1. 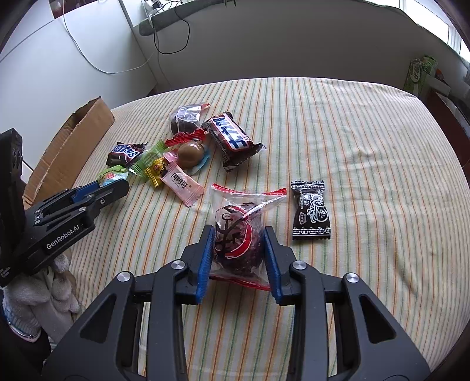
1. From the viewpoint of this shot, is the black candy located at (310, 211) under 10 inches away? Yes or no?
yes
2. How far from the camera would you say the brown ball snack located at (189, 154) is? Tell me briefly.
The depth is 6.9 inches.
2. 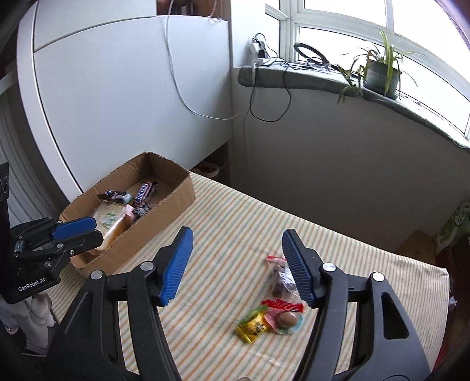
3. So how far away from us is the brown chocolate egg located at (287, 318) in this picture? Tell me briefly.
About 6.7 inches.
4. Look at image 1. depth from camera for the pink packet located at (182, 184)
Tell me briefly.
Close to 6.4 inches.
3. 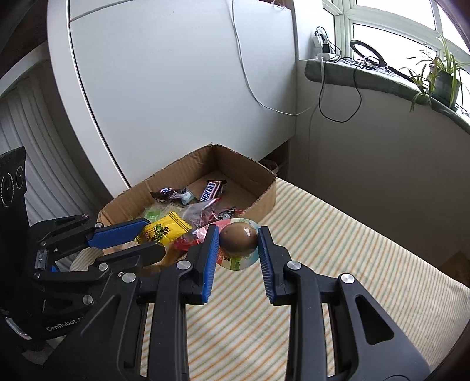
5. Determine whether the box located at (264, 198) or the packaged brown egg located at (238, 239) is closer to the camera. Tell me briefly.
The packaged brown egg.
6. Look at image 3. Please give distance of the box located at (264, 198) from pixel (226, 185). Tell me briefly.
That's roughly 4.6 inches.
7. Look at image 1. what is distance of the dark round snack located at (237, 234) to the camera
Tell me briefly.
Maybe 3.9 inches.
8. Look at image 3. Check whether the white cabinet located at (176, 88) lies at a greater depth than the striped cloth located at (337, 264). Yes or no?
yes
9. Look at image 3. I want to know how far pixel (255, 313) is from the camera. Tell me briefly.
The depth is 6.9 inches.
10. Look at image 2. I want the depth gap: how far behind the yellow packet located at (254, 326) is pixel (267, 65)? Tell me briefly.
by 15.0 inches
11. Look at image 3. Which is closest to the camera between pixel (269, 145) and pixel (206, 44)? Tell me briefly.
Should be pixel (206, 44).
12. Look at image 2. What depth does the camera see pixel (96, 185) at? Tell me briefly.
About 11.7 inches from the camera.
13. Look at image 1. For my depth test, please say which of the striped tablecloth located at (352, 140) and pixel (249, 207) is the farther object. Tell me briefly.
The striped tablecloth located at (352, 140) is the farther one.
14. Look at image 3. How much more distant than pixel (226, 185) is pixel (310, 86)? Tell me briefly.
It's 7.3 inches deeper.
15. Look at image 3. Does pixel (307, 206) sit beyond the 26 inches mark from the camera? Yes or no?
no
